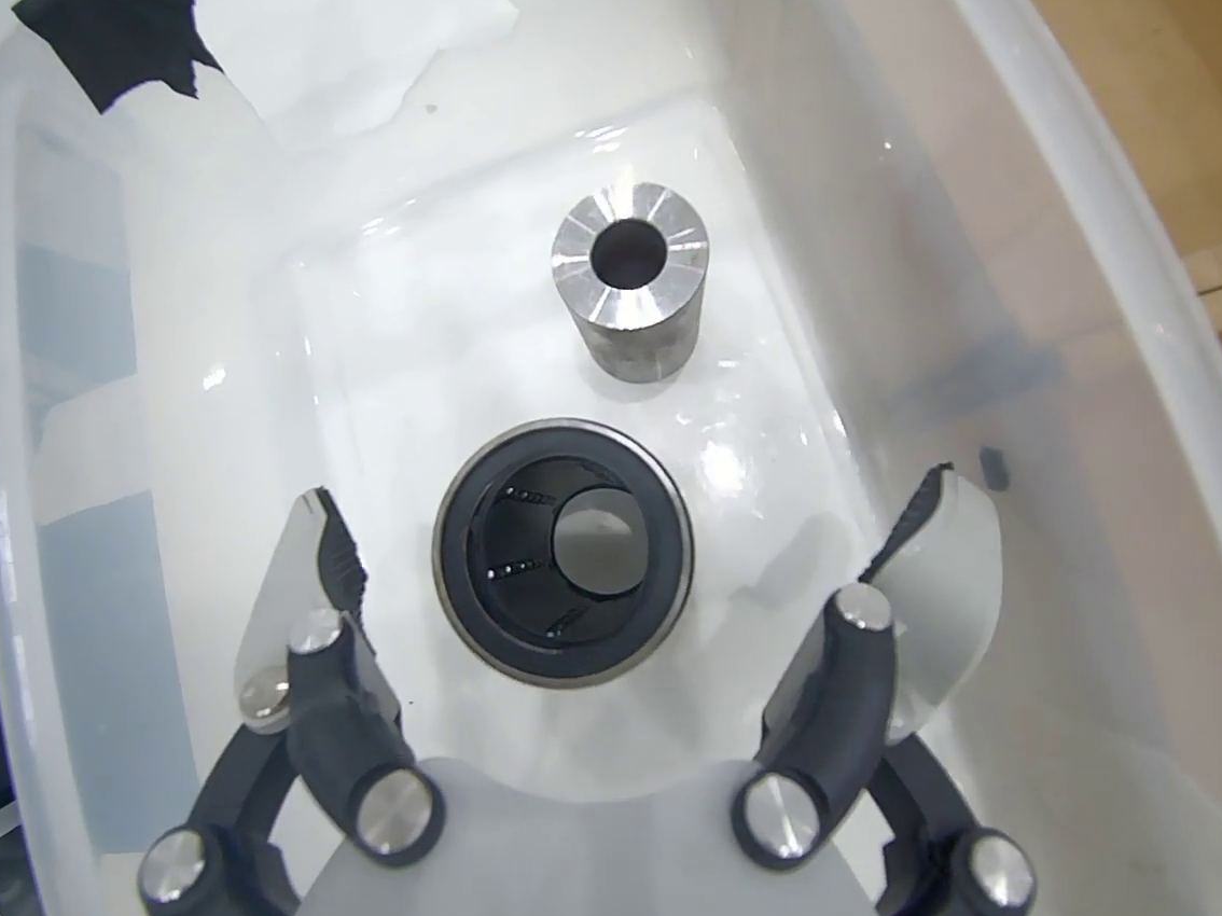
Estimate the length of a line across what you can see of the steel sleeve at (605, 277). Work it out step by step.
Physical size ≈ 3.7 cm
Edges: (552, 270), (703, 291)
Size in pixels = √((703 - 552)² + (291 - 270)²) = 152 px
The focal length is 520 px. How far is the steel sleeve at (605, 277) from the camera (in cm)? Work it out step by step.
Depth = focal length · physical size / size in pixels = 520 · 3.7 / 152 = 12.7 cm
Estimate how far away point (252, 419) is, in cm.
18.5
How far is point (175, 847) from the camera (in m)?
0.06
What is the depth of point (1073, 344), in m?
0.07
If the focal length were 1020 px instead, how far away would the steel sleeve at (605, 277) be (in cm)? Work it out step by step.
Depth = focal length · physical size / size in pixels = 1020 · 3.7 / 152 = 24.8 cm
